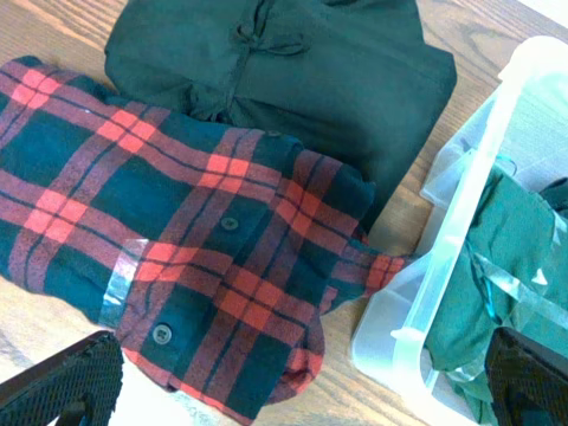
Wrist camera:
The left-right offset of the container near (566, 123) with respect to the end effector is 223 mm to the right.
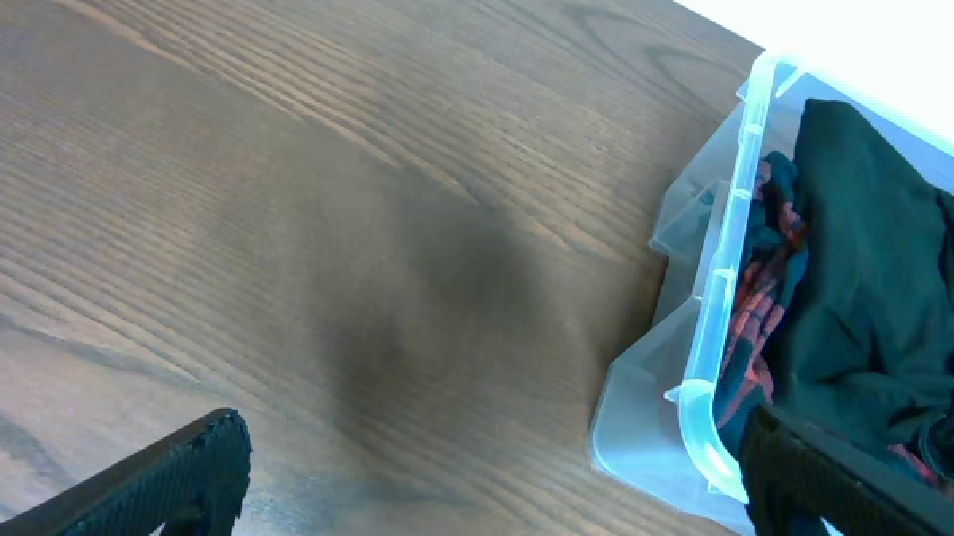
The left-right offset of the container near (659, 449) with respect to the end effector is 86 mm to the right.
